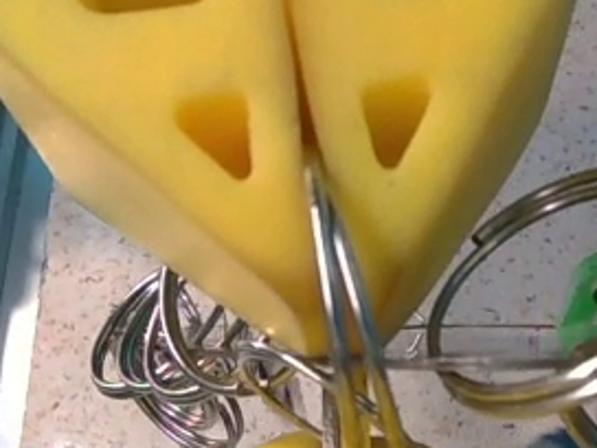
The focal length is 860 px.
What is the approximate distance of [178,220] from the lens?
0.06 m

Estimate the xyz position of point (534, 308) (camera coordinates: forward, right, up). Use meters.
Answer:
(0.343, 0.095, -0.034)

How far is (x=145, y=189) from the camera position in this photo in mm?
61

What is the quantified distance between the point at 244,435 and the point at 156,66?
28.6cm

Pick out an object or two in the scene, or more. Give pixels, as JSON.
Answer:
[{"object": "thin silver split ring", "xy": [336, 293]}, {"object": "thin wire", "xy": [505, 361]}]

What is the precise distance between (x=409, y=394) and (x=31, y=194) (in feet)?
0.68

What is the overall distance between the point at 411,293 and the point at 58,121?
28 millimetres

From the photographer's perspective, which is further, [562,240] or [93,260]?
[93,260]

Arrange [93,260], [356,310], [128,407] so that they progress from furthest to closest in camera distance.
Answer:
[93,260] → [128,407] → [356,310]

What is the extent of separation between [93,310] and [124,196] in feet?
1.04

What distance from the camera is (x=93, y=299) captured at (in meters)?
0.37

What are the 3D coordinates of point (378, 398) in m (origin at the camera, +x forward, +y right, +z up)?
(0.064, 0.006, -0.013)

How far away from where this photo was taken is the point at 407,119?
0.198ft

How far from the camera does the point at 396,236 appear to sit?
0.191ft

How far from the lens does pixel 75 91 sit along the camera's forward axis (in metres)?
0.06

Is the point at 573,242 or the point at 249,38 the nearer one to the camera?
the point at 249,38

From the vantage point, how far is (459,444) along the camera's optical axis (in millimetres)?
316

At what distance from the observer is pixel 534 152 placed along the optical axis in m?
0.39
